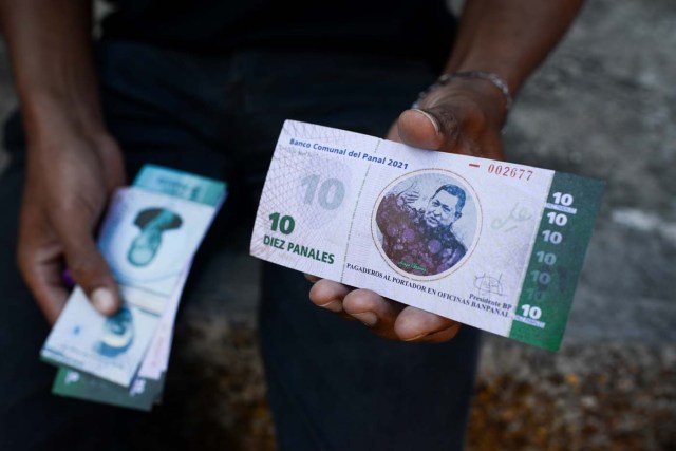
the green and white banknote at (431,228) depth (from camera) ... 16.8 inches
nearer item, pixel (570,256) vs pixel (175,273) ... pixel (570,256)
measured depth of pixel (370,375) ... 18.2 inches
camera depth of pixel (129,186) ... 22.0 inches
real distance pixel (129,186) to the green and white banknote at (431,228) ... 8.5 inches
